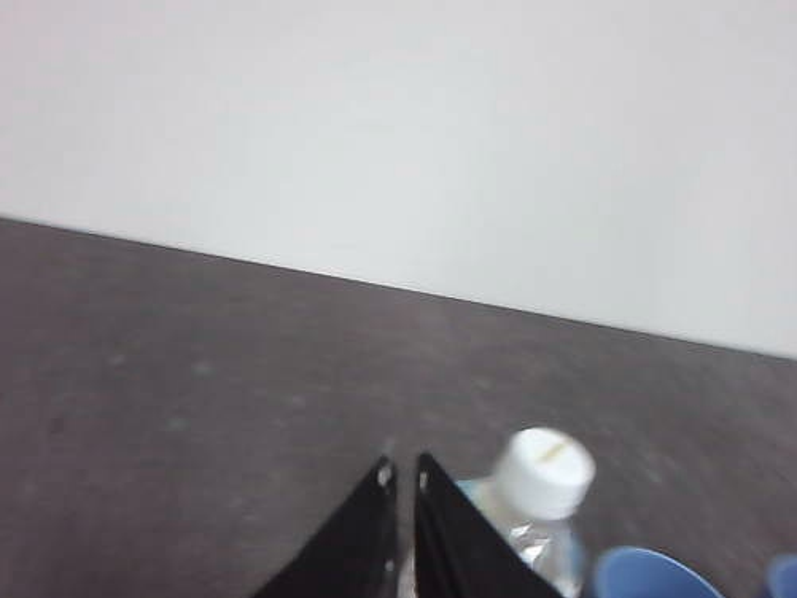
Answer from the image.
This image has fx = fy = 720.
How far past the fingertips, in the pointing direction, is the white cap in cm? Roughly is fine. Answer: 12
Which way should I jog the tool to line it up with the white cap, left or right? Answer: right
